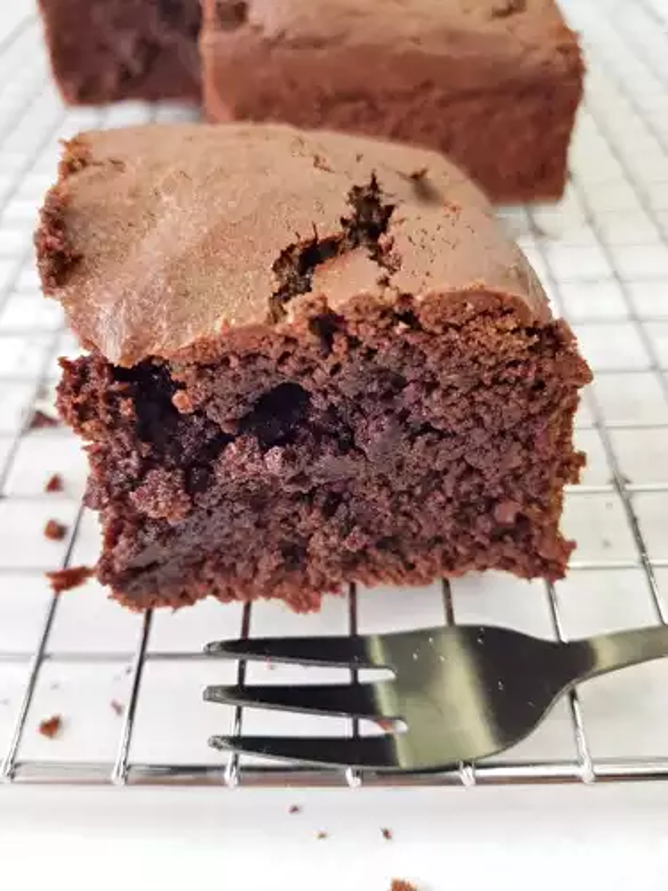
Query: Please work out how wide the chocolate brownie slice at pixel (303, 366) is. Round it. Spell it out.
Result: Six centimetres.
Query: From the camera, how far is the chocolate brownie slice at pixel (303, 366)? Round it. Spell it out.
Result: Seventeen centimetres.
